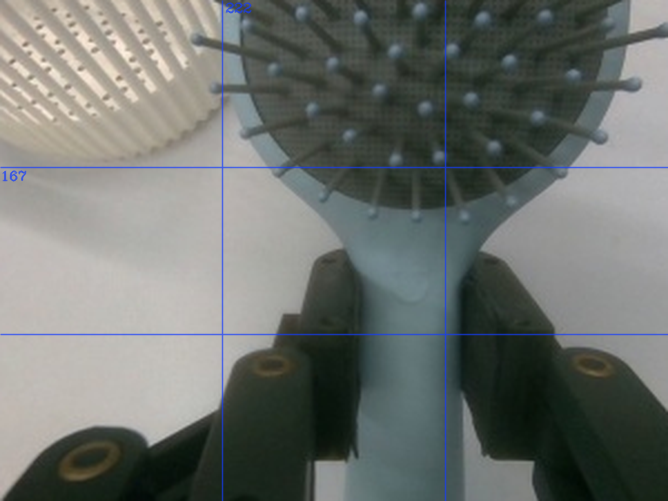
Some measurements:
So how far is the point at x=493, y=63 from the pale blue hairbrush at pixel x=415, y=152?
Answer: About 1.8 cm
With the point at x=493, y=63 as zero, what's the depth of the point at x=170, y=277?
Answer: About 11.9 cm
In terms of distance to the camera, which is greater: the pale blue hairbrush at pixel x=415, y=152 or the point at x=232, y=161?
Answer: The point at x=232, y=161
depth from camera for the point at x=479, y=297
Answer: About 8.2 cm
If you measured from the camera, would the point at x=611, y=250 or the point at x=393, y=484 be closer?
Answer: The point at x=393, y=484
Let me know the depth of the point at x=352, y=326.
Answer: About 7.6 cm
